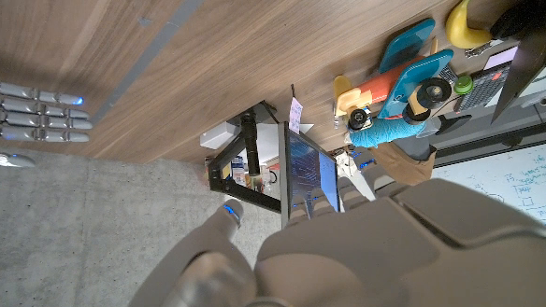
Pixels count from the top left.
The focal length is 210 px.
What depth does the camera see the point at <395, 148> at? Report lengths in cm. Looks like 156.5 cm.
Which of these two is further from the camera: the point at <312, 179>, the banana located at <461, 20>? Probably the point at <312, 179>.
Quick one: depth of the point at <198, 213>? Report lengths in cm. Roughly 102.0 cm from the viewpoint.
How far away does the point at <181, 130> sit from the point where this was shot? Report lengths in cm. I'd estimate 65.7 cm.
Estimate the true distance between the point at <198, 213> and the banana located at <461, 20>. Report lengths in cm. roughly 109.1 cm
